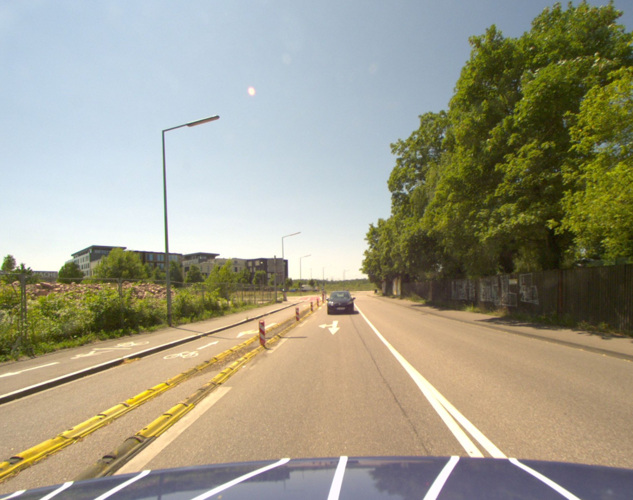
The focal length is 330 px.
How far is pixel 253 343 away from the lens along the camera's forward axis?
33.8 feet

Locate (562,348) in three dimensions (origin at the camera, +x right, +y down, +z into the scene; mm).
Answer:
(6646, 2620, 8033)

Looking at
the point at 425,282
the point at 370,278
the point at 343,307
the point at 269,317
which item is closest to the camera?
the point at 343,307

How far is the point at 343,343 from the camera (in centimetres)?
996

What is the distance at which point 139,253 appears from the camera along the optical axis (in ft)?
199

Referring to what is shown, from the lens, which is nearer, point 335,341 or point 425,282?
point 335,341

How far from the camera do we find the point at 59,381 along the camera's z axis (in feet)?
21.0

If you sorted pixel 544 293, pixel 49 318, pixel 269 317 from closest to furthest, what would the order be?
pixel 49 318
pixel 544 293
pixel 269 317

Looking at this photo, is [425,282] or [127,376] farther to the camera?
[425,282]

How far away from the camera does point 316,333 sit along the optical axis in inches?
486

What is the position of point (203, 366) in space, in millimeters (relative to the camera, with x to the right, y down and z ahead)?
(-2578, 2700, 7581)

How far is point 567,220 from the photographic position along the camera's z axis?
888cm

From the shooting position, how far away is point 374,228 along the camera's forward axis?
53.2 meters

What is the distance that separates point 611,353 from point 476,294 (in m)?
11.6

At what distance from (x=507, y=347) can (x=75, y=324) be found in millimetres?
12744

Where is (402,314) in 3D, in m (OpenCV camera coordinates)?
(5.52, 4.03, 19.98)

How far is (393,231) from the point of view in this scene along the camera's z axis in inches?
1097

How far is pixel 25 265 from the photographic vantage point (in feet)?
182

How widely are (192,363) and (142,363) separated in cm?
138

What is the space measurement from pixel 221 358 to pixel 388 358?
404 centimetres

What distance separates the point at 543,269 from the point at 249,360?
1318cm

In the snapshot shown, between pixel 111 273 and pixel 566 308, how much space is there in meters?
60.8

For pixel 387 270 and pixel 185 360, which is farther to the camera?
pixel 387 270
